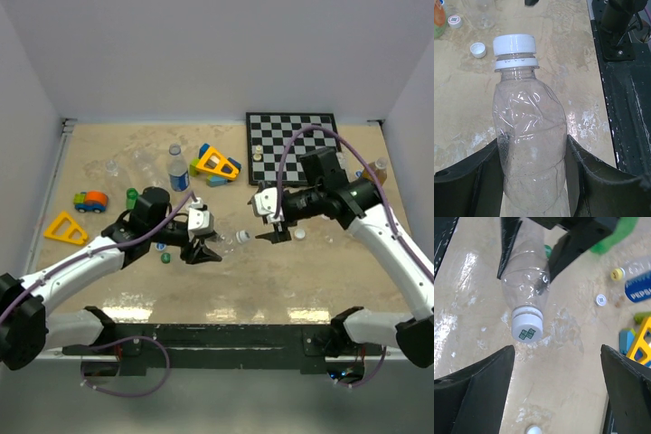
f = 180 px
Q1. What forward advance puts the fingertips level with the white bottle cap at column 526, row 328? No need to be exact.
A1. 0.02 meters

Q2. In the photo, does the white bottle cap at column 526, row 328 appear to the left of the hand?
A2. Yes

